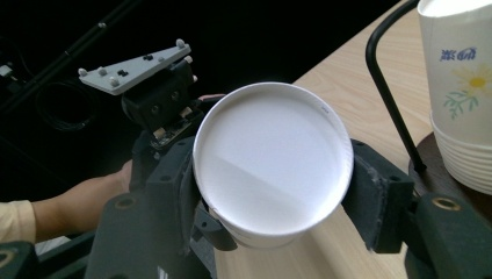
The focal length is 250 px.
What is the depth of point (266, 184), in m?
0.082
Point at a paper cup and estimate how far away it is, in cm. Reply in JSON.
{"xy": [274, 154], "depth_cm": 8.5}
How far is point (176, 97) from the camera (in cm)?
18.9
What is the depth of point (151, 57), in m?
0.174
